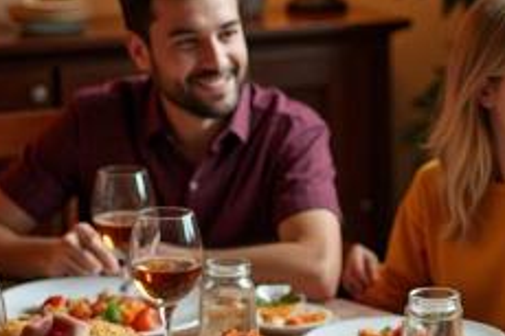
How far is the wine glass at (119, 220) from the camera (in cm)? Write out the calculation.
Opposite edges: (140, 168), (124, 278)
Real size: about 16.4 cm
Apparent size = sqrt((140 - 124)^2 + (278 - 168)^2) = 111 px
Focal length: about 2000 px
Depth = focal length * real size / apparent size = 2000 * 16.4 / 111 = 295.5 cm
